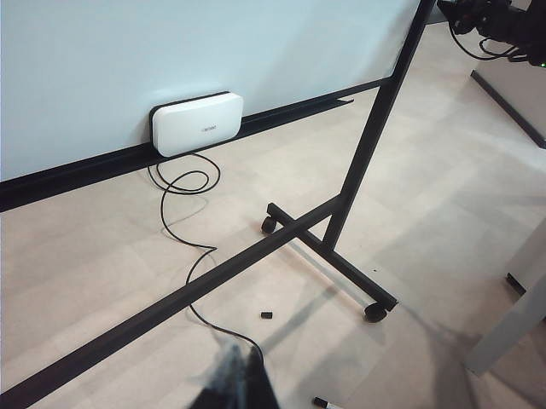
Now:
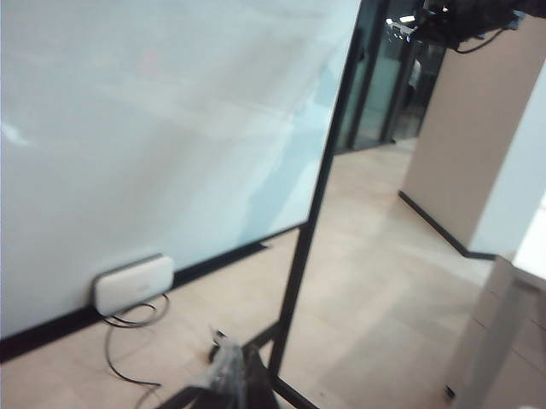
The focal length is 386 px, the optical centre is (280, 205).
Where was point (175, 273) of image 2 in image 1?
[243, 118]
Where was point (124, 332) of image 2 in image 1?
[177, 198]
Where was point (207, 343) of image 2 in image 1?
[261, 215]
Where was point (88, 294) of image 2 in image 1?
[145, 128]
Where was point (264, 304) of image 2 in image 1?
[318, 182]
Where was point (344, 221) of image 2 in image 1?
[406, 101]
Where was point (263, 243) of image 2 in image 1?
[340, 99]
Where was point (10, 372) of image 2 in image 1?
[71, 227]
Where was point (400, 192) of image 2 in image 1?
[473, 73]
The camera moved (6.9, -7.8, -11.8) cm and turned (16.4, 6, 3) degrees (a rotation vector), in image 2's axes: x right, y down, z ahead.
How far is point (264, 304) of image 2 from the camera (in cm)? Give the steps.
Match in image 1: (318, 182)
Lens distortion: small
Without the rotation = (318, 182) rotated by (-16.4, -6, -3) degrees = (279, 293)
Parallax in x = 279 − 264 = 15 px
Pixels from centre = 279 − 280 = -1 px
Depth = (focal length × move right − pixels from centre × move ahead) ÷ parallax = (386 × 6.9 − (-1) × (-11.8)) ÷ 15 = (2663.4 − 11.8) ÷ 15 = 2651.6 ÷ 15 = 176.8 cm
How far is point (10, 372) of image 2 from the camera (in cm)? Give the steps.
Match in image 1: (71, 227)
Lens distortion: small
Without the rotation = (71, 227) rotated by (-16.4, -6, -3) degrees = (3, 363)
Parallax in y = 363 − 372 = -9 px, too small to triangulate
Depth by eye ≈ 120.5 cm
